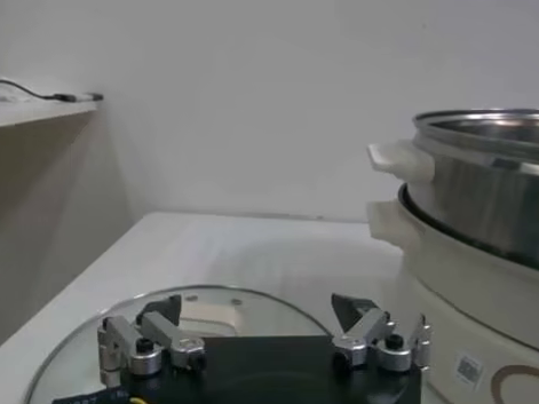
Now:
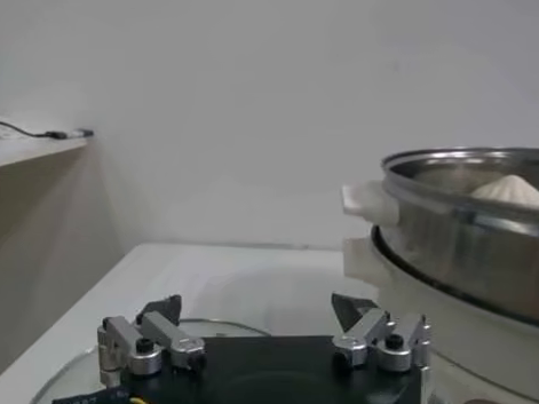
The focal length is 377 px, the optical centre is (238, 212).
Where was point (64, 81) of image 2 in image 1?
[72, 42]
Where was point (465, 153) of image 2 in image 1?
[502, 115]
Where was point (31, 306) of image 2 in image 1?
[41, 274]
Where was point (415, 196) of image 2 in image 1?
[452, 148]
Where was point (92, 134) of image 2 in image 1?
[101, 98]
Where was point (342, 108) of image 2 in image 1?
[364, 70]
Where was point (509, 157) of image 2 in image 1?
out of view
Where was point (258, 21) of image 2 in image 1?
out of view
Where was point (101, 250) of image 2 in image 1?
[111, 218]
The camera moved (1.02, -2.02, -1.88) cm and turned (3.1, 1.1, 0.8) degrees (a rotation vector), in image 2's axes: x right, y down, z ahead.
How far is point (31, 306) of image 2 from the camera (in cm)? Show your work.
In image 1: (41, 274)
Lens distortion: small
With the camera's turn undone = (41, 274) rotated by (-3.1, -1.1, -0.8) degrees = (31, 299)
Parallax in y = 299 - 306 = -7 px, too small to triangulate
Depth ≈ 84.6 cm
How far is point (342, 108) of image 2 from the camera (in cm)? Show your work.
In image 1: (364, 70)
Lens distortion: small
With the camera's turn undone = (364, 70) rotated by (-3.1, -1.1, -0.8) degrees = (352, 92)
Parallax in y = 92 - 108 = -16 px
Pixels from centre = 92 - 212 = -120 px
Depth = (focal length · move down - pixels from centre · move ahead) / parallax = (377 · (-2.02) - (-120) · (-1.88)) / (-16) = (-761.54 - 225.6) / (-16) = -987.14 / (-16) = 61.7 cm
